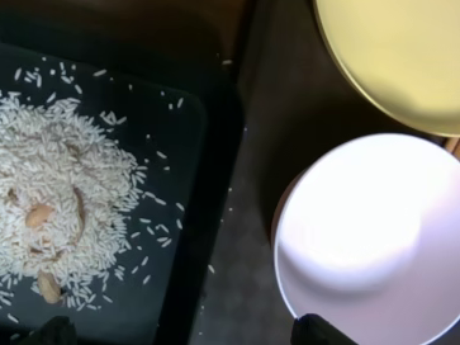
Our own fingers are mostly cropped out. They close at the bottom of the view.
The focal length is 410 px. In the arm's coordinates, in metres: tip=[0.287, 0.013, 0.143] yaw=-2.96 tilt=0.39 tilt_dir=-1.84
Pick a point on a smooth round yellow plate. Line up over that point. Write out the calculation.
Smooth round yellow plate: pixel (453, 33)
Going straight down, the gripper lands at: (135, 220)
Gap right in the image ≈ 0.195 m
Gap up in the image ≈ 0.117 m
Image right, in the arm's axes = (cos(yaw), sin(yaw)) = (cos(-2.96), sin(-2.96)) = (-0.984, -0.181)
Image up, in the arm's axes = (-sin(yaw), cos(yaw)) = (0.181, -0.984)
Move = gap right · image right + gap up · image up = 0.195 · (-0.984, -0.181) + 0.117 · (0.181, -0.984) = (-0.171, -0.150) m
New position = tip + move = (0.287, 0.013) + (-0.171, -0.150) = (0.116, -0.137) m
Distance to move = √((-0.171)² + (-0.150)²) = 0.227 m
Lined up to begin with (within 0.02 m)? 0.227 ≥ 0.02, so no
